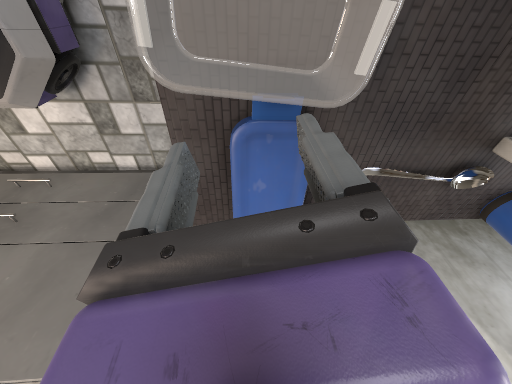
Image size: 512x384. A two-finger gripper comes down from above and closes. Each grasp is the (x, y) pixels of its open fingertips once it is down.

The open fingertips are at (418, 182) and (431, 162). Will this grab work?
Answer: Yes

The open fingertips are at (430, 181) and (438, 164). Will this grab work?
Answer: Yes

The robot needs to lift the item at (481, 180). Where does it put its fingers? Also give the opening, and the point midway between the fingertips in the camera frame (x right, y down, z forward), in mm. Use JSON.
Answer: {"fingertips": [[430, 180], [440, 165]], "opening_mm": 28, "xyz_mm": [251, -26, 298]}

